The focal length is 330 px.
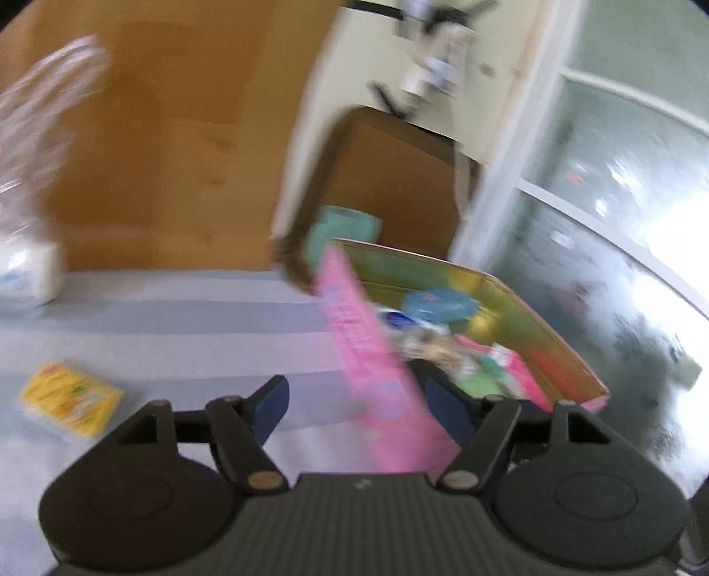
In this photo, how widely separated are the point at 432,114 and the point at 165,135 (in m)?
0.421

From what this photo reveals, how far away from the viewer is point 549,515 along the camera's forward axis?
4.4 centimetres

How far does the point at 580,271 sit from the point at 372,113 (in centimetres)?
43.7

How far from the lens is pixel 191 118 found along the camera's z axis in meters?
0.316

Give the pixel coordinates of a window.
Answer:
[621, 222]

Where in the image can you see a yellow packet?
[71,403]

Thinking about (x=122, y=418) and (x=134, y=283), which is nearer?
(x=122, y=418)

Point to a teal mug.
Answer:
(346,235)

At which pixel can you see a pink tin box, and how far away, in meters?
[368,355], 0.278 meters

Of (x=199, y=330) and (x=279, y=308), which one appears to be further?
(x=279, y=308)

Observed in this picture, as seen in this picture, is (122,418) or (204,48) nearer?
(122,418)

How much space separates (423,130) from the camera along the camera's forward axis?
493mm

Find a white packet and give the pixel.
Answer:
[27,275]

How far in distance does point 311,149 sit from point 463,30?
300 millimetres

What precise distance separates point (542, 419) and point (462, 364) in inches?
9.25

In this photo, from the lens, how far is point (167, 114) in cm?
29.5

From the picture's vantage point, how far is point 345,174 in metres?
0.456

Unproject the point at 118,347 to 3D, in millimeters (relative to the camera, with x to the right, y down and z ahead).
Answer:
(-213, 38, 228)

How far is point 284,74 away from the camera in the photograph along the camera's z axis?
1.117 feet

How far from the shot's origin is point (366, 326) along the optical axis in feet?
0.936

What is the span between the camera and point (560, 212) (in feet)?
1.687

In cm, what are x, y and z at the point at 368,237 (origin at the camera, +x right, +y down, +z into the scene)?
(0.8, -9.5, 46.9)
